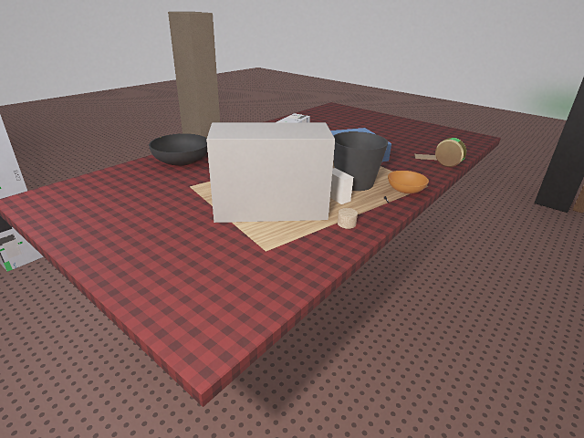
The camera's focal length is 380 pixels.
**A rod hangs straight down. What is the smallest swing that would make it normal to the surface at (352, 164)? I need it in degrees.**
80 degrees

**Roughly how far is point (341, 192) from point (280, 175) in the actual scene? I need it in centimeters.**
19.3 cm

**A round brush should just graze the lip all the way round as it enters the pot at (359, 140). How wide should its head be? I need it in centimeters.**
13.8 cm

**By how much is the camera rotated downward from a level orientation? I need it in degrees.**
30 degrees

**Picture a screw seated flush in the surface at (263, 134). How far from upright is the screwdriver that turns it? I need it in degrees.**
1 degree

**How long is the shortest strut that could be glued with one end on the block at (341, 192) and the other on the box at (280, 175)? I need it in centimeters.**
2.0 cm

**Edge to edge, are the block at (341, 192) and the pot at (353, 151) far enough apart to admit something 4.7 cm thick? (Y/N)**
N

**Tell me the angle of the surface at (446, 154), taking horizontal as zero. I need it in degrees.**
90 degrees

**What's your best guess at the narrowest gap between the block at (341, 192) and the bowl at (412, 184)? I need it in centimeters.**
12.4 cm

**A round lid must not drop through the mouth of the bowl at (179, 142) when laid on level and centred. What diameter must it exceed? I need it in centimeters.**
16.7 cm

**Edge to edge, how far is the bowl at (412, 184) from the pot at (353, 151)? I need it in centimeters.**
2.7 cm

